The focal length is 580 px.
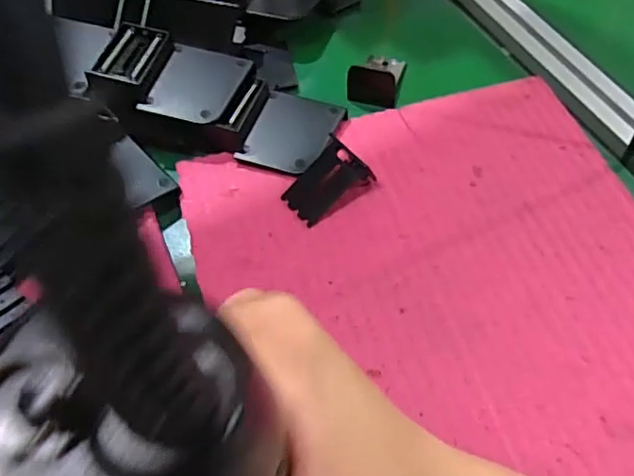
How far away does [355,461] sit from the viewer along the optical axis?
0.136 metres

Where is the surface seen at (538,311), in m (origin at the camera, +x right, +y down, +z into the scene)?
(0.137, 0.045, 0.350)

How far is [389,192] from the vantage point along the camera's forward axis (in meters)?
0.407

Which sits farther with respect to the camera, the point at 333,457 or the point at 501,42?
the point at 501,42

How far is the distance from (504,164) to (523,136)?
0.033 meters

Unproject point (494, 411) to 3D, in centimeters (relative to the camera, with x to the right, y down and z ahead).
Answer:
(10.0, 9.7, 32.0)

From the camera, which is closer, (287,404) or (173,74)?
(287,404)

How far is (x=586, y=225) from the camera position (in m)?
0.380

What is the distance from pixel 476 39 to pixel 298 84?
0.554 ft

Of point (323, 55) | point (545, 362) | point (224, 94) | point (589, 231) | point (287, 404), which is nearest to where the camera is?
point (287, 404)

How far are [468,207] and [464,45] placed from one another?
0.625 ft

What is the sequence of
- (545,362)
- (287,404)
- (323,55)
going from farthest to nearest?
(323,55), (545,362), (287,404)

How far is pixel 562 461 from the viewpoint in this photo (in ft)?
0.994

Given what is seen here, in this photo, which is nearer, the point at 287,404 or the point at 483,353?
the point at 287,404

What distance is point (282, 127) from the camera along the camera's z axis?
0.432 metres

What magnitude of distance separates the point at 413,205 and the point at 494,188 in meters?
0.060

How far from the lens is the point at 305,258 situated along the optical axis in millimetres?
383

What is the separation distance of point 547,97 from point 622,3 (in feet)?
0.631

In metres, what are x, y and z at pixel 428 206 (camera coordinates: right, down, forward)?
(0.078, -0.022, 0.397)

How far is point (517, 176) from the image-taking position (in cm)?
40.6

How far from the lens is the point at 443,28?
1.697ft

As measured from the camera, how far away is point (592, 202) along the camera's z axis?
39.1cm

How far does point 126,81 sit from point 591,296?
343 millimetres
